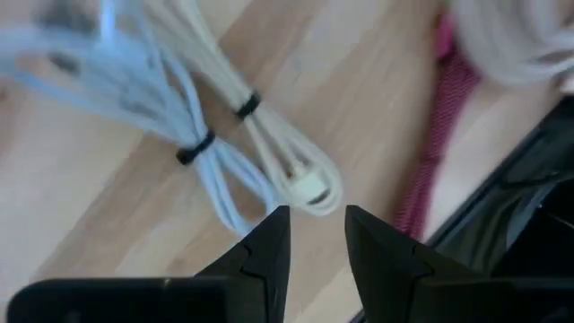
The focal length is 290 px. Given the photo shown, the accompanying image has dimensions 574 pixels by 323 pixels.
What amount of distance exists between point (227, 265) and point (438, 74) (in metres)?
0.145

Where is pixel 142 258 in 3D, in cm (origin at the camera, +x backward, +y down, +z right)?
(-13.6, 4.4, -7.0)

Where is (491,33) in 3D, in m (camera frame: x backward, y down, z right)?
(-0.152, -0.069, 0.107)

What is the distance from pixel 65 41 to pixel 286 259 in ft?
0.333

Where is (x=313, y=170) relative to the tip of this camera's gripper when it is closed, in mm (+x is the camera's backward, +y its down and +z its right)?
(-38, -16, 2)

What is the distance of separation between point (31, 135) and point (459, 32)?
192 mm

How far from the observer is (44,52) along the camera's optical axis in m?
0.096

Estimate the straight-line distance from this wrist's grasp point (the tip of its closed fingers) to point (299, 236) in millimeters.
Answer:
57

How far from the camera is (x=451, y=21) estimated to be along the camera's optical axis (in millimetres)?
142

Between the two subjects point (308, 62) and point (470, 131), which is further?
point (470, 131)

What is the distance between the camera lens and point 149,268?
0.139 metres

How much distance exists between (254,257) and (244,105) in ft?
0.248

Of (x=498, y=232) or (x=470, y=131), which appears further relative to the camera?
(x=498, y=232)

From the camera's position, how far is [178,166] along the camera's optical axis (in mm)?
125

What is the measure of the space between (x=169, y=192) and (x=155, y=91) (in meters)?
0.045

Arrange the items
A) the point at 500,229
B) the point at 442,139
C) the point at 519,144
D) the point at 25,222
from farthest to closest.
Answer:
the point at 500,229, the point at 519,144, the point at 442,139, the point at 25,222

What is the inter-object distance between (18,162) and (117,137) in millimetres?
35

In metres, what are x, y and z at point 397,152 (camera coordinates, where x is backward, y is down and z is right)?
(-0.163, -0.007, 0.061)

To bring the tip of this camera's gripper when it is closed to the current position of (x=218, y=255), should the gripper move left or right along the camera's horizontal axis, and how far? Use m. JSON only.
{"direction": "left", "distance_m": 0.047}

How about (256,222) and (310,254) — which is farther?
(310,254)

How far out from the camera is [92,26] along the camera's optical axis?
98 millimetres

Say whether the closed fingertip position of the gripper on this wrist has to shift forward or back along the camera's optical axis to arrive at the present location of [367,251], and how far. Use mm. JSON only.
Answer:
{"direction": "back", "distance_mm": 26}

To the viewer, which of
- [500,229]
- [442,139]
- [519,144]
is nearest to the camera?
[442,139]

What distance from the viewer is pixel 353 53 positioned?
0.132 m

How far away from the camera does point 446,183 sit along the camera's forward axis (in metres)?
0.186

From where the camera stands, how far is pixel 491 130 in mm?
181

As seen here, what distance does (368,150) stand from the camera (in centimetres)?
15.5
